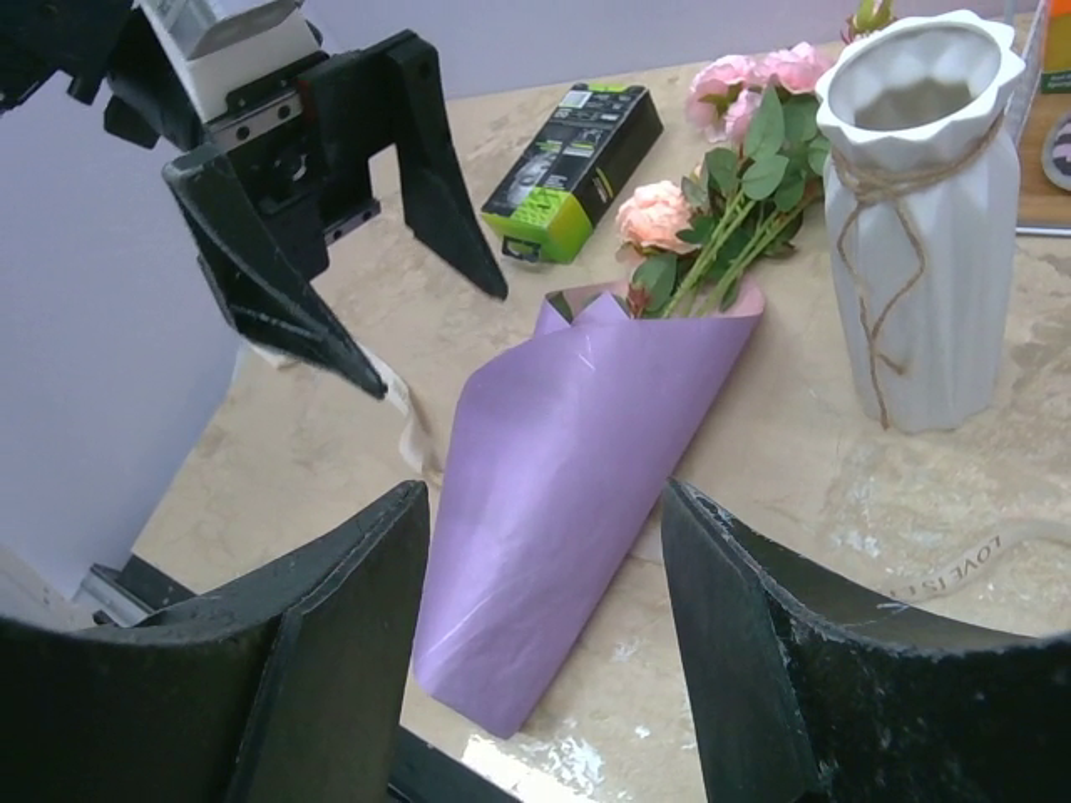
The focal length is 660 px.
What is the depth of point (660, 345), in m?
0.431
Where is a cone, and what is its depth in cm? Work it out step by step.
Location: (569, 485)
Opposite edges: (423, 688), (632, 317)
Apparent size = √((632 − 423)² + (688 − 317)²) = 426 px
Actual size ≈ 26.4 cm
Depth = focal length × actual size / apparent size = 660 × 26.4 / 426 = 40.9 cm
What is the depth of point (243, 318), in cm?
30.4
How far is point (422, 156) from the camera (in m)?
0.308
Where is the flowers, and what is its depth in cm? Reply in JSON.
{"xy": [720, 168], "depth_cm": 52.9}
